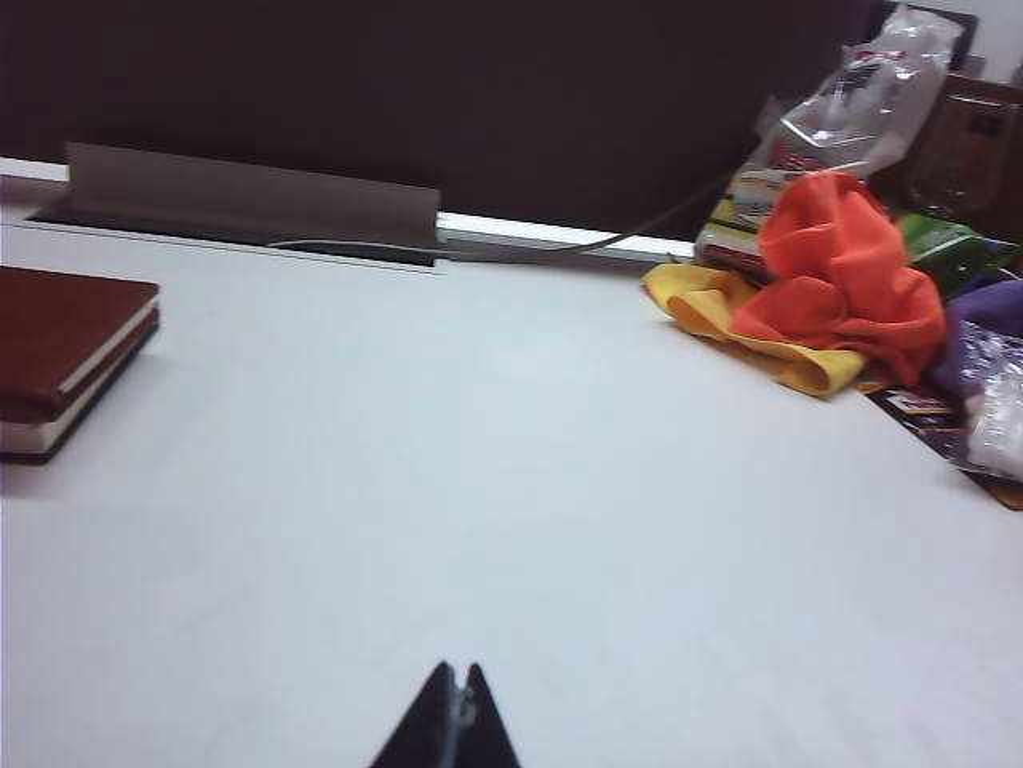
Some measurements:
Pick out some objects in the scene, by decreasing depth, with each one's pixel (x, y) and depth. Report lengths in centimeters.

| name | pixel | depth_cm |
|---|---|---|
| thin cable | [510, 255] | 78.6 |
| dark gray panel | [601, 114] | 75.7 |
| clear plastic bag | [867, 116] | 70.6 |
| yellow cloth | [702, 301] | 67.6 |
| green plastic packet | [956, 256] | 64.5 |
| orange cloth | [844, 280] | 63.7 |
| purple cloth | [998, 308] | 59.2 |
| clear plastic bag | [991, 444] | 48.5 |
| brown leather book | [59, 333] | 39.9 |

